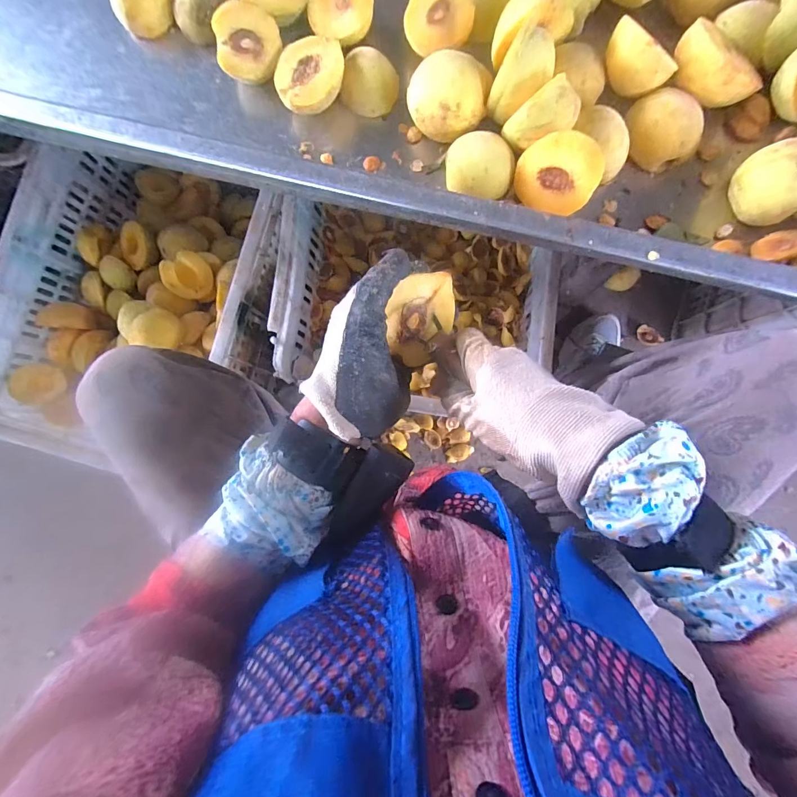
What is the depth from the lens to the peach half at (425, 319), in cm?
32.2
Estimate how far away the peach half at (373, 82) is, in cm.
38.8
